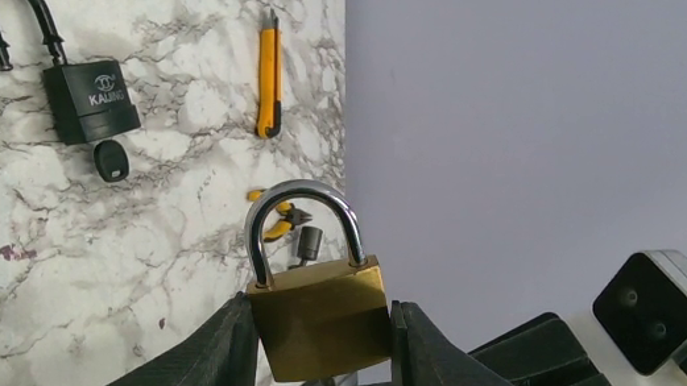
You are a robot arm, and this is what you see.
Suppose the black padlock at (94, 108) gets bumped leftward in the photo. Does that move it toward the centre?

no

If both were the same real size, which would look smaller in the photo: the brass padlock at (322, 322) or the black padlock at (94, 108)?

the black padlock

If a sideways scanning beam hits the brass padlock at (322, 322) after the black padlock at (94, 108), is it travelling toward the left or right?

right

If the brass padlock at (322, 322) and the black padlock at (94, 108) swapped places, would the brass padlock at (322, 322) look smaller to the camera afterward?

yes

